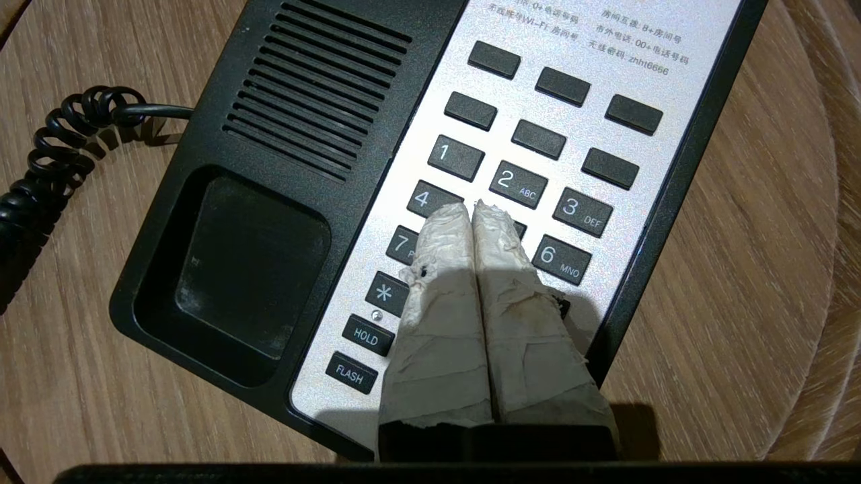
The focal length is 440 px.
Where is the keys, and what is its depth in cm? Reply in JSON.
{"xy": [517, 185], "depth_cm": 12.5}
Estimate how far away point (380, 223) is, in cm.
13.2
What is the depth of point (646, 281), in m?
0.12
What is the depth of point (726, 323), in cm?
16.2
